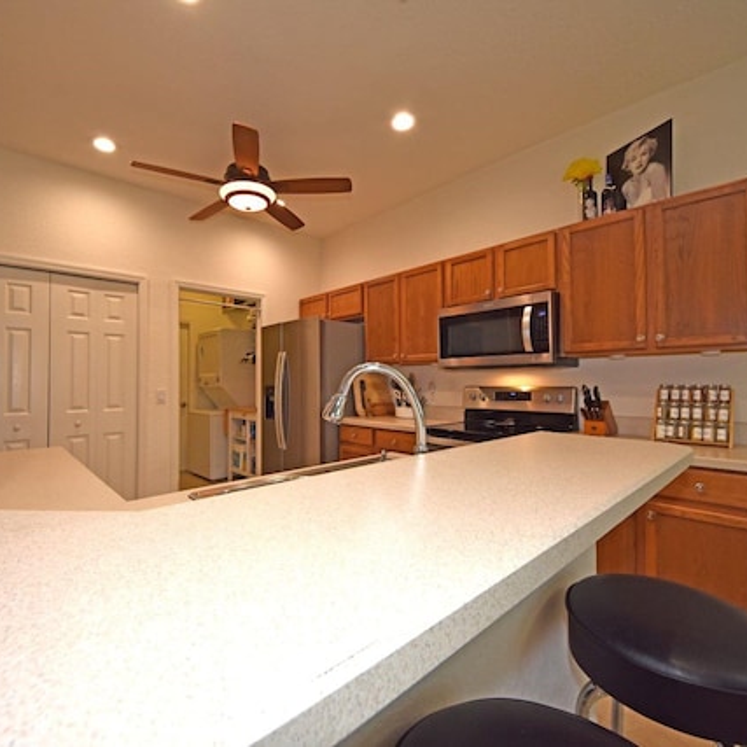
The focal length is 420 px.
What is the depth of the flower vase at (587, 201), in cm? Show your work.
Edges: (587, 177), (590, 219)
True size ≈ 25.5 cm
Size in the image = √((590 - 587)² + (219 - 177)²) = 42 px
Depth = focal length · true size / size in the image = 420 · 25.5 / 42 = 255.0 cm
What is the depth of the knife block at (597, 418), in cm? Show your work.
Edges: (581, 424), (617, 424)
True size ≈ 20.8 cm
Size in the image = 617 - 581 = 36 px
Depth = focal length · true size / size in the image = 420 · 20.8 / 36 = 242.7 cm
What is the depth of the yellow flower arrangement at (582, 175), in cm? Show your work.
Edges: (593, 158), (577, 188)
True size ≈ 20.6 cm
Size in the image = √((593 - 577)² + (188 - 158)²) = 34 px
Depth = focal length · true size / size in the image = 420 · 20.6 / 34 = 254.5 cm
